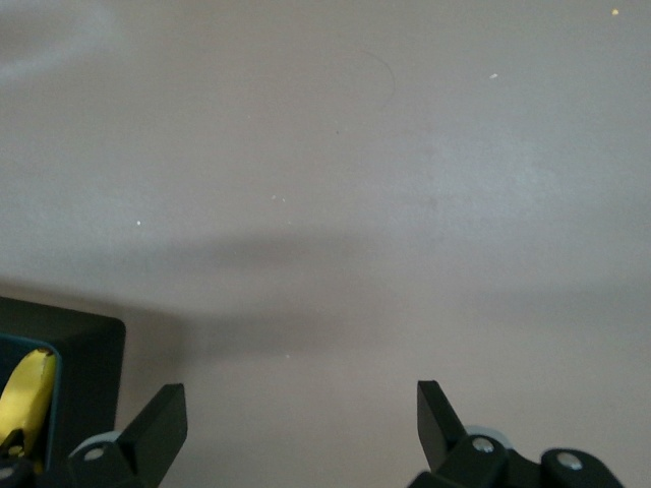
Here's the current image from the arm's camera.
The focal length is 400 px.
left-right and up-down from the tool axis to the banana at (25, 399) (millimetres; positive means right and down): [-257, 98]
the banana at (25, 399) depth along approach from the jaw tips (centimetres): 17.7
